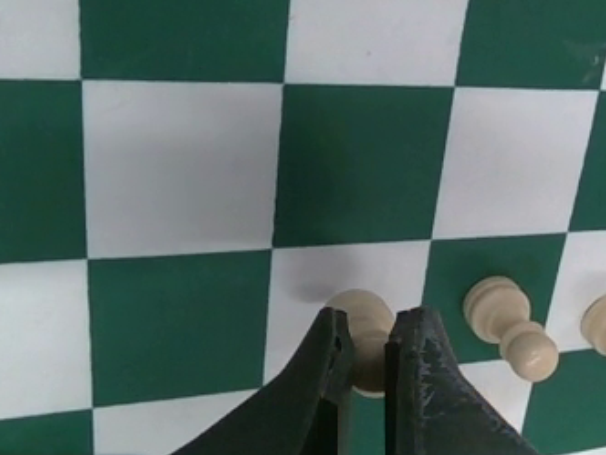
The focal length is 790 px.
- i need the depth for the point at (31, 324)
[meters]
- 0.169 m
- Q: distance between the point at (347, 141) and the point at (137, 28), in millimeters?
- 47 mm
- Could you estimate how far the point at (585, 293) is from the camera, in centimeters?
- 20.0 cm
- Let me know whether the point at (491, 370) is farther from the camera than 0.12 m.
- Yes
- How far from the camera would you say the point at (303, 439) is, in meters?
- 0.086 m
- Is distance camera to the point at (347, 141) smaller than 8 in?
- Yes
